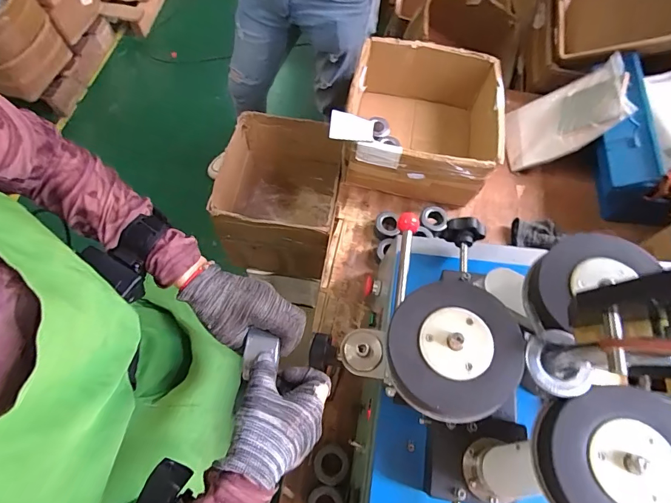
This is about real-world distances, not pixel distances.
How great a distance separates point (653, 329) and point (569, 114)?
78.9cm

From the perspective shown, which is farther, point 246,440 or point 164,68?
point 164,68

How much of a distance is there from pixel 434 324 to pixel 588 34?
1.343m

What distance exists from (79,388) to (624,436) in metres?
0.458

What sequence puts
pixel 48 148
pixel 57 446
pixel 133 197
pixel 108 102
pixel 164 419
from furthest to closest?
pixel 108 102, pixel 164 419, pixel 133 197, pixel 48 148, pixel 57 446

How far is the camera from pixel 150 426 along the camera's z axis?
1.566 feet

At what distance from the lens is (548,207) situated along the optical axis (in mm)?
1048

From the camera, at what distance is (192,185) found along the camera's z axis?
1716 mm

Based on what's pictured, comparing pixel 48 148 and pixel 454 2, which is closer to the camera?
pixel 48 148

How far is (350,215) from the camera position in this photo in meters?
0.934

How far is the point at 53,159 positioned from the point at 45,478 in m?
0.281

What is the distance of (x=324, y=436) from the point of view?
0.708 meters

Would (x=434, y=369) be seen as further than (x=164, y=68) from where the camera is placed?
No

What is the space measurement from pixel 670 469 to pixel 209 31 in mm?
2303

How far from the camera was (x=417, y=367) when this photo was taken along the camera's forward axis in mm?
395

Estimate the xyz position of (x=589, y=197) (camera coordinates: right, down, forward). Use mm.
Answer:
(621, -133, 970)

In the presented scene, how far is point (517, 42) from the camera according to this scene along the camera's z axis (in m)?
1.263

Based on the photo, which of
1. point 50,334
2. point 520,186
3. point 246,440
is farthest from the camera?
point 520,186

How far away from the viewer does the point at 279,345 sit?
0.423 metres

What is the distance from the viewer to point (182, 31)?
199.0 cm

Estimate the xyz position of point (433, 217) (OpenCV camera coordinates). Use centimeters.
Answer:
(22.0, -7.7, 89.1)

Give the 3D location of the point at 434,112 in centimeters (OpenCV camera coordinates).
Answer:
(27.0, -37.9, 107.9)

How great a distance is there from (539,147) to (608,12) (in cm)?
58.8
